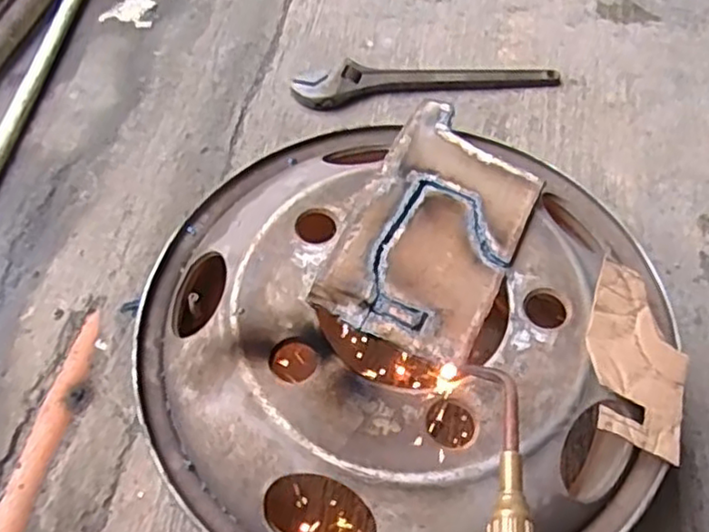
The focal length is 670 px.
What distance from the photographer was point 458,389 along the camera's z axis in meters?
0.476

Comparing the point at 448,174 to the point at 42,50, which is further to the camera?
the point at 42,50

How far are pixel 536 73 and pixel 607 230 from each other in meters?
0.463

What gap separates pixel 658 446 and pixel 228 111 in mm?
687

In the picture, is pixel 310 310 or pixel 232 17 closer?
pixel 310 310

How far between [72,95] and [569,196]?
68.7cm

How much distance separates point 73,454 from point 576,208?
52.9 centimetres

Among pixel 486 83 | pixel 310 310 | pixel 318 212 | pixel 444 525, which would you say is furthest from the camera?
pixel 486 83

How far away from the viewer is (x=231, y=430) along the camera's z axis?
1.565 feet

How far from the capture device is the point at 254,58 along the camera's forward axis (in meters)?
0.991

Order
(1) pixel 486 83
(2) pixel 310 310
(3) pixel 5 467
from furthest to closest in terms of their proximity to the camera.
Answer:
1. (1) pixel 486 83
2. (3) pixel 5 467
3. (2) pixel 310 310

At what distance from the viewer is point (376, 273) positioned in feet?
1.720

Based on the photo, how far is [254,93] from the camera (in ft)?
3.123

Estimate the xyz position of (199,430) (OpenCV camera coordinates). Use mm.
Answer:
(-112, 119, 491)

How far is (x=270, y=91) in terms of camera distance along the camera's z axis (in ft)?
3.134

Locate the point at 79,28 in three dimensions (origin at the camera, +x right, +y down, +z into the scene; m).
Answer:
(-0.409, -0.354, 1.024)

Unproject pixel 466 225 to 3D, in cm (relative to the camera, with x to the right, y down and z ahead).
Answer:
(9.2, -3.3, 54.7)

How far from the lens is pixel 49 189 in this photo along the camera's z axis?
844 mm

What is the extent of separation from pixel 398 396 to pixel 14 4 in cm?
85.9

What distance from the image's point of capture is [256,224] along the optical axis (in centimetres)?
56.7

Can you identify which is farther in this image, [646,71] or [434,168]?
[646,71]

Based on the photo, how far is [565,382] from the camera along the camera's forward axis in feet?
1.574
